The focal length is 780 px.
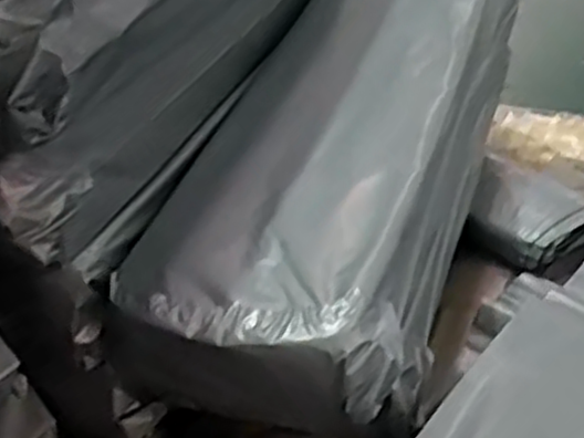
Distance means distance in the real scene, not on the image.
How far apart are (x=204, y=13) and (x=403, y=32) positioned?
0.246 metres

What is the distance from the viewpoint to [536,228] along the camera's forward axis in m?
0.887

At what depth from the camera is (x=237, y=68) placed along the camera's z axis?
32.51 inches

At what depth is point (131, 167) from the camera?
0.661 m

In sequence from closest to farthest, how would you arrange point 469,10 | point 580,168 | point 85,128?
point 85,128, point 469,10, point 580,168

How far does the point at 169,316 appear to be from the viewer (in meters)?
0.593

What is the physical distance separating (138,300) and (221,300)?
0.231 ft

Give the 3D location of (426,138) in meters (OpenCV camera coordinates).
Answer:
(0.125, -0.075, 0.722)

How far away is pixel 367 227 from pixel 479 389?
16.9cm

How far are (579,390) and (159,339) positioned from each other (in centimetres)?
36.3

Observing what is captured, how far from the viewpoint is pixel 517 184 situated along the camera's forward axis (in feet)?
3.137

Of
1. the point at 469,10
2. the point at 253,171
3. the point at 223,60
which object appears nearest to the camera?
the point at 253,171

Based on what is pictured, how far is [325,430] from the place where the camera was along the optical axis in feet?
2.410

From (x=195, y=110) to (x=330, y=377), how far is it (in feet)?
1.006

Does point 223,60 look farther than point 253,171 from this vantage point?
Yes

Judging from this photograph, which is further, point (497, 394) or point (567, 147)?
point (567, 147)

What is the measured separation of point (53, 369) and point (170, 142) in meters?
0.228

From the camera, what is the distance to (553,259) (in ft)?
2.953

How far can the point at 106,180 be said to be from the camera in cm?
62.7

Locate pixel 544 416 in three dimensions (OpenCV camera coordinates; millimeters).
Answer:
(210, 164, 645)

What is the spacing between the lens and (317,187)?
2.246ft

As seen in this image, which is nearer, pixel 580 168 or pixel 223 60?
pixel 223 60

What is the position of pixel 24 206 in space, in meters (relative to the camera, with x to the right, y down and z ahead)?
(-0.191, -0.010, 0.573)
